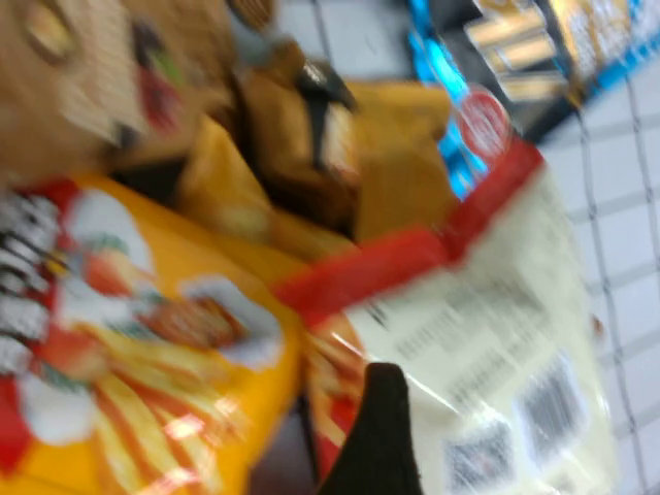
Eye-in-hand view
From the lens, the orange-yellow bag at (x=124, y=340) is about 160 millimetres away.
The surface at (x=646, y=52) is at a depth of 336 millimetres.
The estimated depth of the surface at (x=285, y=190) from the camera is 225 millimetres.
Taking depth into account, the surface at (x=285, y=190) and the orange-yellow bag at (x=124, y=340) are 87 millimetres apart.
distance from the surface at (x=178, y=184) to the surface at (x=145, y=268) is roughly 38 millimetres
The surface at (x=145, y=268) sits 167 millimetres from the camera.
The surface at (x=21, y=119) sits 155 millimetres from the camera.
